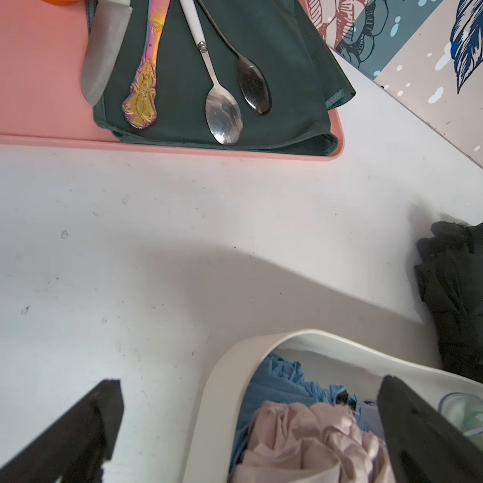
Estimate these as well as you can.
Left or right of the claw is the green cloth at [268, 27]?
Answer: right
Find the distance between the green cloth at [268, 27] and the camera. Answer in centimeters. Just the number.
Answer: 30.5
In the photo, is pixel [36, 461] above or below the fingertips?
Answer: below
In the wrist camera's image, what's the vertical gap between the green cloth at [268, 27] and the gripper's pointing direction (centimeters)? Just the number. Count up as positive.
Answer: 14.7
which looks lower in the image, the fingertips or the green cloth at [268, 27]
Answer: the fingertips
